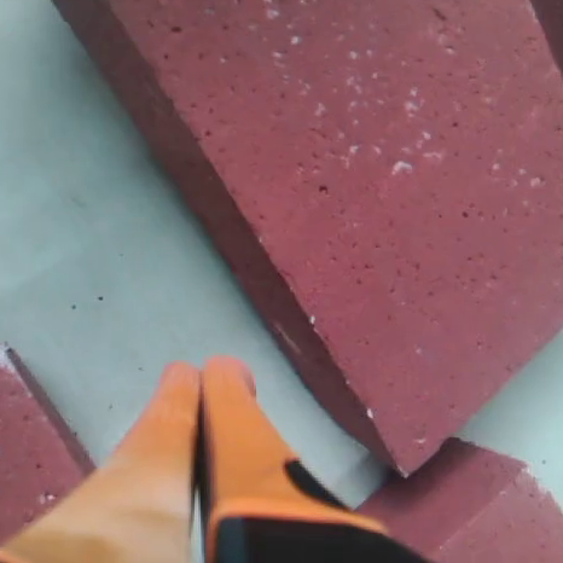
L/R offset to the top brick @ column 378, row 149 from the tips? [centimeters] right 5.6
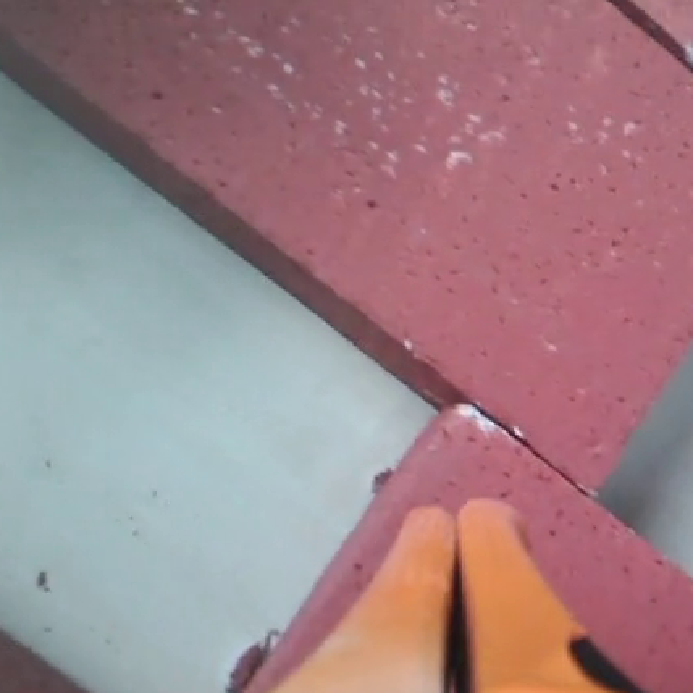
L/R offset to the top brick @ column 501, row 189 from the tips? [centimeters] right 1.2
